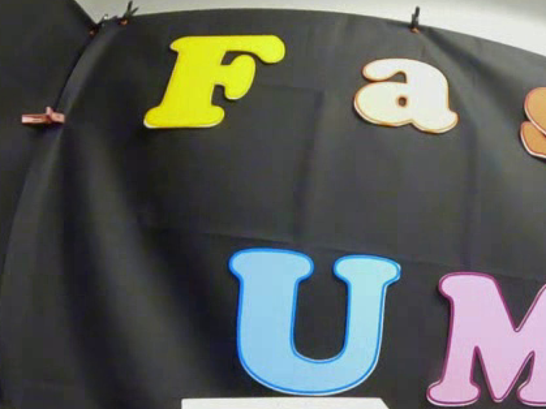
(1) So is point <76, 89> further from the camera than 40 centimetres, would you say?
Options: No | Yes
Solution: Yes
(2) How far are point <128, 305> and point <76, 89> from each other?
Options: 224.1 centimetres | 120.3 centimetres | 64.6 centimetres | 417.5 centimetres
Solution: 64.6 centimetres
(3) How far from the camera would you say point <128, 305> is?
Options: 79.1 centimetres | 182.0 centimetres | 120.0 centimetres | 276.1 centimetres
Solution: 79.1 centimetres
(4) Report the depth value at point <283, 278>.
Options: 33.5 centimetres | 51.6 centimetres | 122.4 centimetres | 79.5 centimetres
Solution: 79.5 centimetres
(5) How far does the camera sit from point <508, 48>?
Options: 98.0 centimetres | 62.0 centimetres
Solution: 98.0 centimetres
